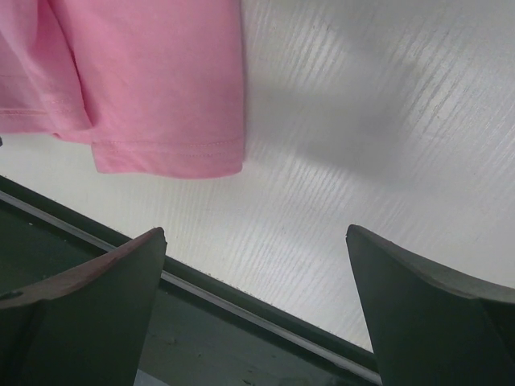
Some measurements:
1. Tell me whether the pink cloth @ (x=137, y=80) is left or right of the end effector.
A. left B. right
A.
